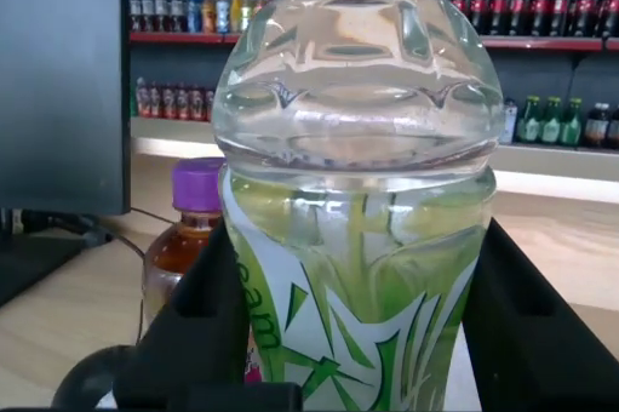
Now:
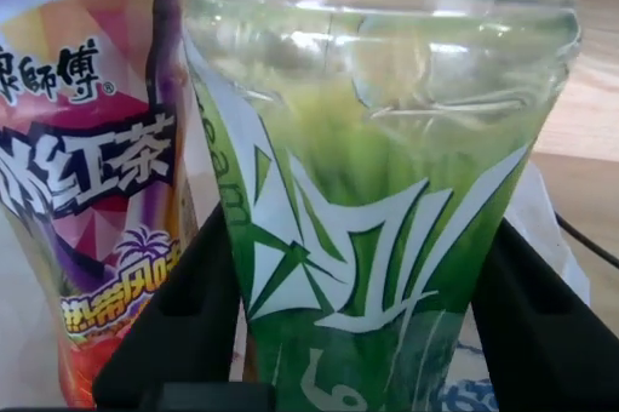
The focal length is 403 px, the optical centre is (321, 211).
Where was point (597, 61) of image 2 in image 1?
[573, 225]
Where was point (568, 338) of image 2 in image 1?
on the gripper
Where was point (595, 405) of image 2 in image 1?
on the gripper
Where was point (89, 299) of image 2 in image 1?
out of view
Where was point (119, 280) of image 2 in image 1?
out of view
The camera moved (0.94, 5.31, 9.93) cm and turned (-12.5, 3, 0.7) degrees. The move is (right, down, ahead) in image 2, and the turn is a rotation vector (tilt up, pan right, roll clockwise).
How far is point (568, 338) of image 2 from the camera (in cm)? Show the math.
Match in image 1: it moves with the camera, so can't triangulate
Depth ≈ 7.4 cm
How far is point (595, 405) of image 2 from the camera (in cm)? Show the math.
Match in image 1: it moves with the camera, so can't triangulate
Depth ≈ 6.4 cm
